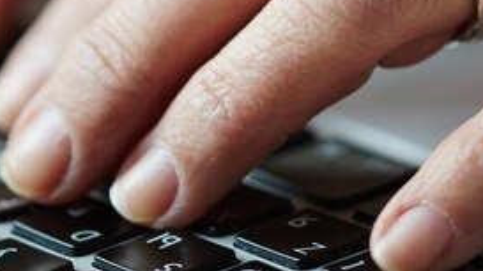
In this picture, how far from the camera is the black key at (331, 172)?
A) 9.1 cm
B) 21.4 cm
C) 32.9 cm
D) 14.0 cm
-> C
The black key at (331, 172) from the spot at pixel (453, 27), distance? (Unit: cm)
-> 2.6 cm
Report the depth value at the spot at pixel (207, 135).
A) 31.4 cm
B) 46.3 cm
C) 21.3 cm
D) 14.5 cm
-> A
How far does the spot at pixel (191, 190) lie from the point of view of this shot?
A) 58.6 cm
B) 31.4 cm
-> B
